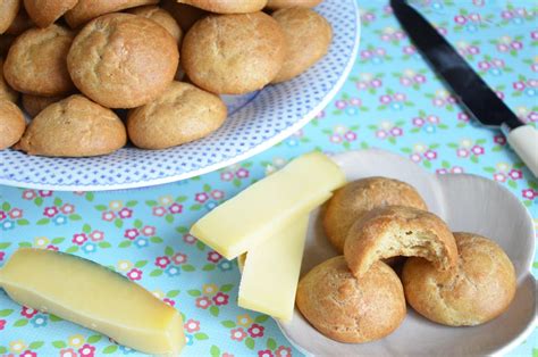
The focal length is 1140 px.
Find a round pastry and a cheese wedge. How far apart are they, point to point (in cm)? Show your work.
Round pastry: at (463, 287), depth ≈ 45.8 cm
Cheese wedge: at (269, 205), depth ≈ 49.3 cm
Gap across the image ≈ 8.4 cm
Depth gap = 49.3 - 45.8 = 3.5 cm
Total distance = sqrt(gap across the image^2 + depth gap^2) = sqrt(8.4^2 + 3.5^2) = 9.1 cm
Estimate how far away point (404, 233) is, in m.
0.46
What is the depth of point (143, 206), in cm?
53.5
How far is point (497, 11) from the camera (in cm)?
65.3
